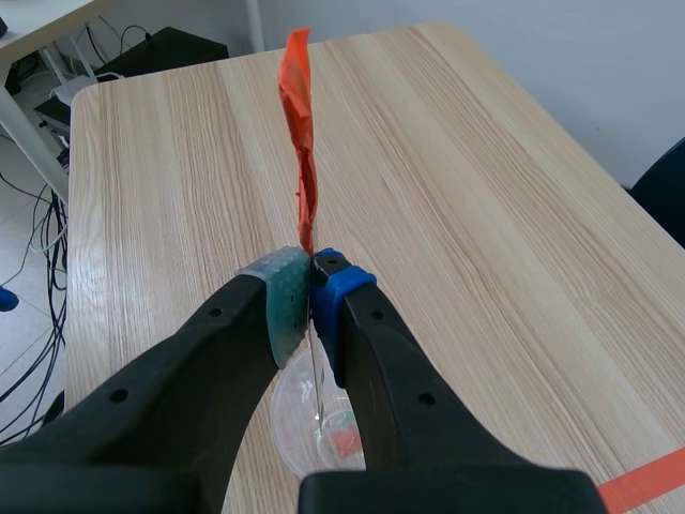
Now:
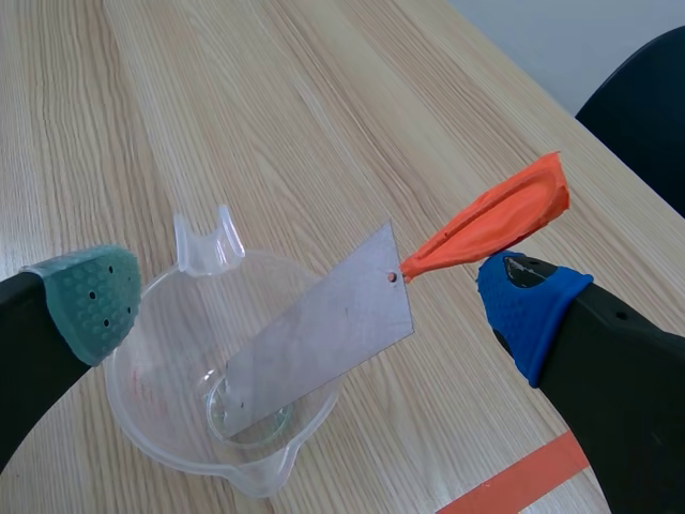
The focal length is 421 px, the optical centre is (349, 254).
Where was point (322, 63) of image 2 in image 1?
[402, 149]
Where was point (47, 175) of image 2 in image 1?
[198, 252]
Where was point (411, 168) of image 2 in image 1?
[476, 247]
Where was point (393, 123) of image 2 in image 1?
[461, 205]
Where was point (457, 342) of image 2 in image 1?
[508, 402]
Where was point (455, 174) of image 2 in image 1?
[514, 252]
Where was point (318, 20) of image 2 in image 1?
[398, 107]
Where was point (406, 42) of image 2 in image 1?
[474, 124]
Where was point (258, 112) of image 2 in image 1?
[350, 197]
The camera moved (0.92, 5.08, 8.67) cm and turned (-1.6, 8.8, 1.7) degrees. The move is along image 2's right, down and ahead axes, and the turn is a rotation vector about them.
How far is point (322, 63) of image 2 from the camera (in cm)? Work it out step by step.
Match in image 1: (402, 149)
Lens distortion: small
Without the rotation = (402, 149) rotated by (1.6, -8.8, -1.7) degrees = (334, 137)
Shift in y = 137 - 63 = 74 px
Pixels from centre = 137 - 254 = -117 px
Depth = (focal length · move down - pixels from centre · move ahead) / shift = (421 · 5.08 - (-117) · 8.67) / 74 = (2138.68 - (-1014.39)) / 74 = 3153.07 / 74 = 42.6 cm
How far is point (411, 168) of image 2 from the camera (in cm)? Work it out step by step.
Match in image 1: (476, 247)
Lens distortion: small
Without the rotation = (476, 247) rotated by (1.6, -8.8, -1.7) degrees = (408, 233)
Shift in y = 233 - 168 = 65 px
Pixels from centre = 233 - 254 = -21 px
Depth = (focal length · move down - pixels from centre · move ahead) / shift = (421 · 5.08 - (-21) · 8.67) / 65 = (2138.68 - (-182.07)) / 65 = 2320.75 / 65 = 35.7 cm
